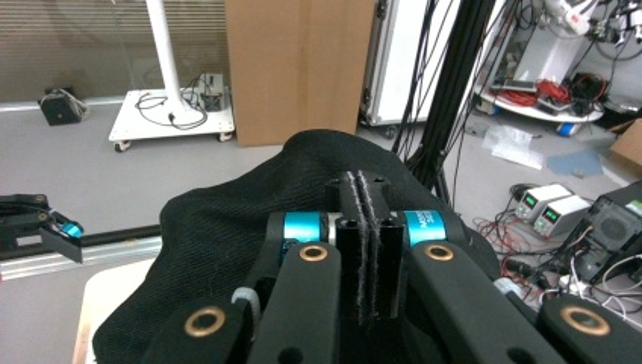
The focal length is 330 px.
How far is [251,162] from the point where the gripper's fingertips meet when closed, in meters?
1.777

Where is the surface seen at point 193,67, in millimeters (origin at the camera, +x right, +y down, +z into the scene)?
(-852, -756, 2182)

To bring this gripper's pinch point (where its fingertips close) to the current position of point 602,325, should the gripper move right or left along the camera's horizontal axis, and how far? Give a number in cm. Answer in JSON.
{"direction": "right", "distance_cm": 3.5}

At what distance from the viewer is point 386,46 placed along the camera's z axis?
176.9 cm

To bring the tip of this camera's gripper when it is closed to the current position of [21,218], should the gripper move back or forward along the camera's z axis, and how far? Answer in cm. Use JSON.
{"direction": "forward", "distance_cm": 16.5}

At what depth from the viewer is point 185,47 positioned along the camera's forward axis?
209.5 cm

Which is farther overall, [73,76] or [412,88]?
[73,76]

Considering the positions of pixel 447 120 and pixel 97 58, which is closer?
pixel 447 120

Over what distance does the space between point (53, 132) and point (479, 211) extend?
8.125 ft

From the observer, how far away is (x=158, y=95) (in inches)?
88.49

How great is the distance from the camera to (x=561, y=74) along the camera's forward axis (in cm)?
255.0

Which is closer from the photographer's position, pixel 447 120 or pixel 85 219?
pixel 447 120

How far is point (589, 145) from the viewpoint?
229.7cm

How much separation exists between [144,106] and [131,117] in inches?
5.71

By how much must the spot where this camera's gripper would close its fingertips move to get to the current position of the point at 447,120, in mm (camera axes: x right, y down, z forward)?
(495, -248, 1198)

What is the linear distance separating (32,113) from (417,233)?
2.836 m

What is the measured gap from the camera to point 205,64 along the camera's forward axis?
2.194m

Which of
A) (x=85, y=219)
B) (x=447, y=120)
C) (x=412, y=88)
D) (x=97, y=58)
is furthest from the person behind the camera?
(x=97, y=58)

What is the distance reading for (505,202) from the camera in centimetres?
174.3

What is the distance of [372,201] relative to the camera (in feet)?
0.313

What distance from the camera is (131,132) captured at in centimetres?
185.7

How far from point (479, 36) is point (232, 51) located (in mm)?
1105

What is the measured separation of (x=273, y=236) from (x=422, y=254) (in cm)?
3.8

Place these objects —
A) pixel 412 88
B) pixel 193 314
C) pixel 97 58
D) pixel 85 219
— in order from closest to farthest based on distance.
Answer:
pixel 193 314
pixel 412 88
pixel 85 219
pixel 97 58

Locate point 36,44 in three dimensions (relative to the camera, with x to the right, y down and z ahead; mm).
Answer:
(-1689, -811, 1945)

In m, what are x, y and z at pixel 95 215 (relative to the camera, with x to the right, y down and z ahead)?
(-1.012, 0.156, 1.459)

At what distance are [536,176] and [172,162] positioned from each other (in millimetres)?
2100
